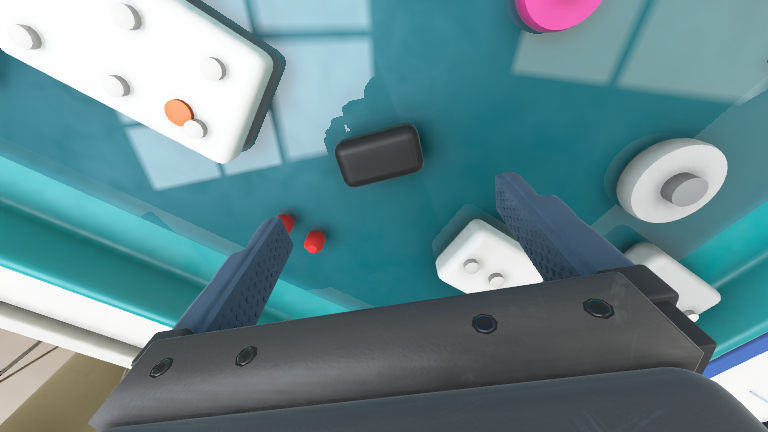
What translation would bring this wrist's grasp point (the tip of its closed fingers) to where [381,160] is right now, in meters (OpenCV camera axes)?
(-0.003, -0.036, 0.046)

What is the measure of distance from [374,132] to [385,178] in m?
0.032

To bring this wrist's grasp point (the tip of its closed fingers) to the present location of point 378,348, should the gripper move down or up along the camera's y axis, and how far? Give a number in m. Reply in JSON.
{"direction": "down", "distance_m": 0.028}

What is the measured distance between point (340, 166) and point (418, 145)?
0.056 meters

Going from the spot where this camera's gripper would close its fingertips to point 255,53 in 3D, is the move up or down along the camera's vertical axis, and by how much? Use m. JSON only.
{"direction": "up", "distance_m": 0.092}

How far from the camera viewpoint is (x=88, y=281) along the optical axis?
0.804ft

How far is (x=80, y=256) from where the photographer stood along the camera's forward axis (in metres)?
0.256

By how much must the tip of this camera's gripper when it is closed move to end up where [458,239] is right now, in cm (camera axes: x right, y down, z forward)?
(6.1, 2.1, 9.0)

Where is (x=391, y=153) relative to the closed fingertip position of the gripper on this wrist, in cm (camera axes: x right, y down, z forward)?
(0.4, -4.0, 4.3)

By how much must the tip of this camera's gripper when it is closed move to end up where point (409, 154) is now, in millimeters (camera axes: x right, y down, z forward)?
(16, -40, 43)

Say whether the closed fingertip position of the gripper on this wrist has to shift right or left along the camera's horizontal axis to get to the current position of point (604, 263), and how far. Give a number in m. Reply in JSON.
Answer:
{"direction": "right", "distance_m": 0.058}

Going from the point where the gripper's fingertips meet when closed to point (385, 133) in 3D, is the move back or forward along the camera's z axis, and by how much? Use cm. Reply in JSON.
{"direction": "forward", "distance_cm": 4.0}

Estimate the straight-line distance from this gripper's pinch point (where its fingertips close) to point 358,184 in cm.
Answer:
6.3

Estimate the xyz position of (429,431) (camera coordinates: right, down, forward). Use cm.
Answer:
(0.7, 3.1, 4.2)

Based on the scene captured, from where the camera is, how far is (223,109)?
0.180 meters

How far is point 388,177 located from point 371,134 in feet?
0.104

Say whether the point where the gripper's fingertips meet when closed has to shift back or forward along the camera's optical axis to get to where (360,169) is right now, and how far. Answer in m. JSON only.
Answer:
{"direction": "forward", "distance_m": 0.049}

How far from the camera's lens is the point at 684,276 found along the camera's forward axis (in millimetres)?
237

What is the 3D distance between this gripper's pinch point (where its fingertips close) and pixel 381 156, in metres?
0.059

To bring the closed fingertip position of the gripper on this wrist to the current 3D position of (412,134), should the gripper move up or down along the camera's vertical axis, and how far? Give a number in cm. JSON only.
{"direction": "up", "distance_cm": 5.2}
